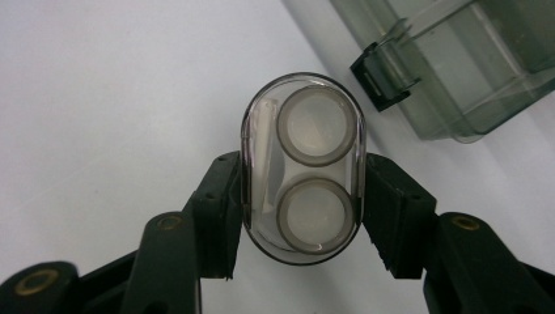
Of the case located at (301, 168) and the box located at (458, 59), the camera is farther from the box.
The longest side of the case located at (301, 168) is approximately 5.6 cm.
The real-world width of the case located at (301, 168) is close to 3.5 cm.
